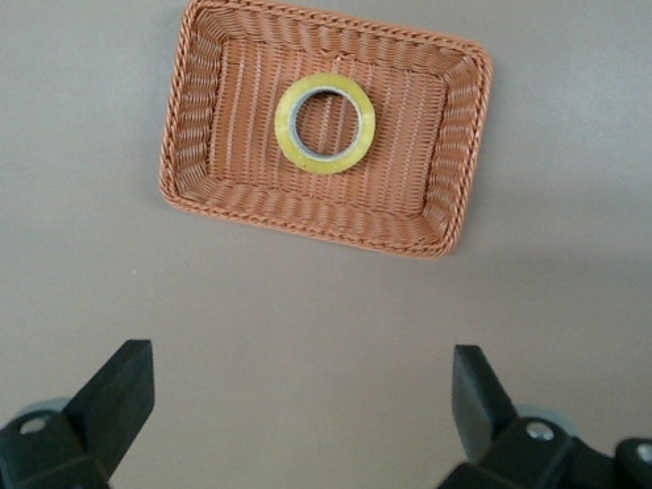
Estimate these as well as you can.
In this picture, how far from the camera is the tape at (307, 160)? 58.6 cm
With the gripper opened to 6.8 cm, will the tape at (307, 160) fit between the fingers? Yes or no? No
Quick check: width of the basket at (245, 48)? 24.6 cm
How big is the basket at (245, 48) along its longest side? 34.6 cm
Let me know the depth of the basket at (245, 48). 61.6 cm
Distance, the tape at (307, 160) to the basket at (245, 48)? 15.9 cm
